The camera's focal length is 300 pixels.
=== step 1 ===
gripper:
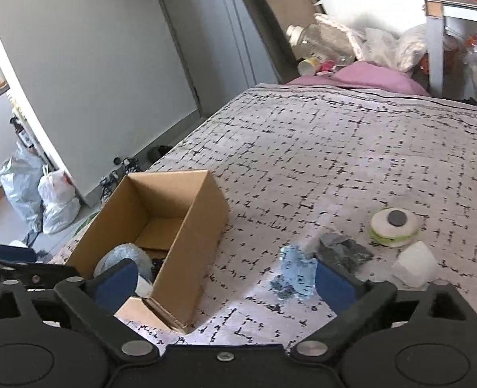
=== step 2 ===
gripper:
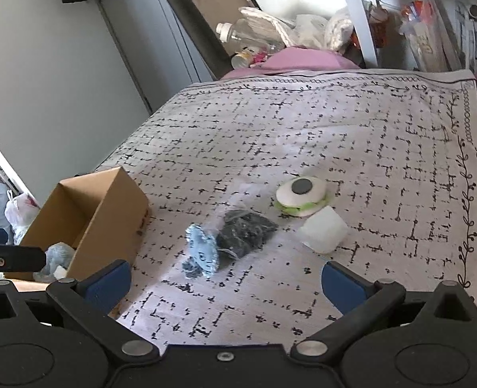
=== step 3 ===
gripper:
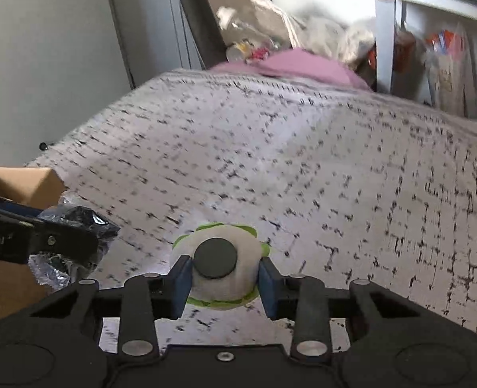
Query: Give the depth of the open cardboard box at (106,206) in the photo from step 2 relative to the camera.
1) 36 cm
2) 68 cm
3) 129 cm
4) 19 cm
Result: 1)
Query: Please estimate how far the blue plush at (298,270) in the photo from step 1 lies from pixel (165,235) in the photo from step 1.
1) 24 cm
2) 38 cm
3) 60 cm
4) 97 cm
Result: 1)
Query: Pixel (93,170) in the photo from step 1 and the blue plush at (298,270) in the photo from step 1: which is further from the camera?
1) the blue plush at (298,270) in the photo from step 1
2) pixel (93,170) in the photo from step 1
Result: 2)
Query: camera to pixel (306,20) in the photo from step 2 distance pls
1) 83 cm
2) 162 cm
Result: 1)
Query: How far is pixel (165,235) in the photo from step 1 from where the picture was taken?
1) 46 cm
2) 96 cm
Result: 1)
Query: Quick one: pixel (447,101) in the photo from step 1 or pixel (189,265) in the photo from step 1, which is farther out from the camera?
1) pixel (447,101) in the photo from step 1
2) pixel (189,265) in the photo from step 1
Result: 1)
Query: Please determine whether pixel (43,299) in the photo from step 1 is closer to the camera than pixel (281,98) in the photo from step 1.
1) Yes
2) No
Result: 1)
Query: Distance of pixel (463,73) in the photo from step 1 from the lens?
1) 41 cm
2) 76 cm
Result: 2)
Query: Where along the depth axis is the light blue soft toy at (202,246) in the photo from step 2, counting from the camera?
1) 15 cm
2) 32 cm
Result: 2)
